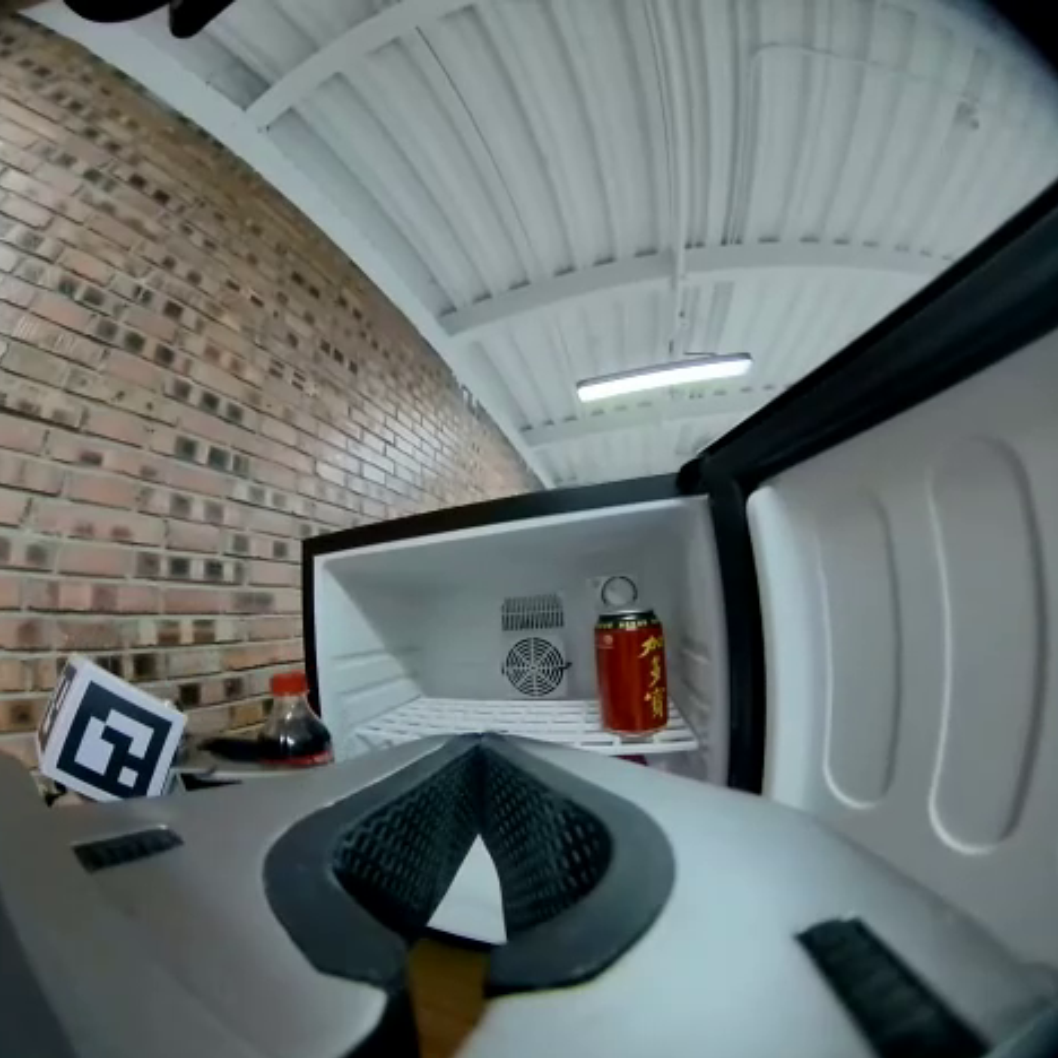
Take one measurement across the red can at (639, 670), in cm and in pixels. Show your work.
True size ≈ 6.1 cm
Edge pixels: (597, 673), (665, 669)
Apparent size = sqrt((665 - 597)^2 + (673 - 669)^2) = 68 px
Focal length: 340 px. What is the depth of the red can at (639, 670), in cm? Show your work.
Distance from the camera = focal length * true size / apparent size = 340 * 6.1 / 68 = 30.5 cm
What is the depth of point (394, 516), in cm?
114.8
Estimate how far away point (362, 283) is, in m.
0.99
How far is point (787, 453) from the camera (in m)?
0.13
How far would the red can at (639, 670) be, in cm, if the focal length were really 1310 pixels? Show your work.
Distance from the camera = focal length * true size / apparent size = 1310 * 6.1 / 68 = 117.5 cm
